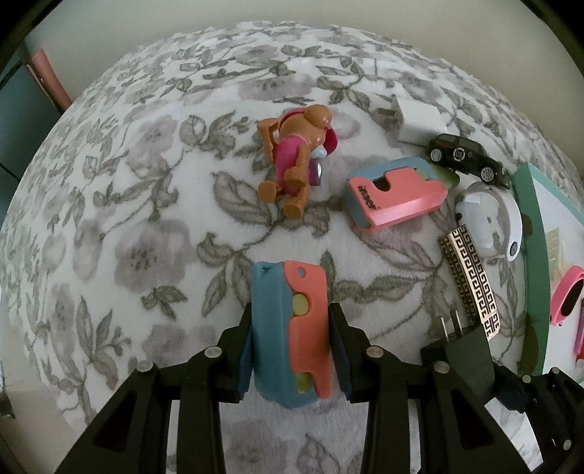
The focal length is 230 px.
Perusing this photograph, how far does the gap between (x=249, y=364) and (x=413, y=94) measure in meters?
0.289

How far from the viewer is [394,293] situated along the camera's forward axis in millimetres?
126

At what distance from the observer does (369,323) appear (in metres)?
0.121

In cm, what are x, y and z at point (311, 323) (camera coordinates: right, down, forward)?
(0.9, 4.0, 9.9)

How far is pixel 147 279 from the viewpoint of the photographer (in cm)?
13.3

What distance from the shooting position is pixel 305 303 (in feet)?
0.339

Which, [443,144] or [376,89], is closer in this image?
[443,144]

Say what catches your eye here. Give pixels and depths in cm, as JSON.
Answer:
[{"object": "floral blanket", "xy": [143, 219], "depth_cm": 15.0}, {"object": "blue-and-coral case", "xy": [292, 330], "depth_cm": 9.3}]

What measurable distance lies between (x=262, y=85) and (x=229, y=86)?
0.125 feet

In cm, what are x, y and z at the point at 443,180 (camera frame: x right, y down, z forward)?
(11.2, -4.4, 14.0)

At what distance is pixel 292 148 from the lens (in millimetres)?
122

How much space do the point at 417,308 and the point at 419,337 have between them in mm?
19

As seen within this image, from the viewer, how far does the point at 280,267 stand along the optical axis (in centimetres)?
10.3

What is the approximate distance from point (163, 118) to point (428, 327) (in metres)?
0.299

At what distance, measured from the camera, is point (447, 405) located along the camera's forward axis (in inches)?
1.72

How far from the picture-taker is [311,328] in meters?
0.098

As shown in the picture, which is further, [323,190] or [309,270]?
[323,190]

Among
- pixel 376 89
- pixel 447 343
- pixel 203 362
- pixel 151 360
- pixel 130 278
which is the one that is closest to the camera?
pixel 203 362
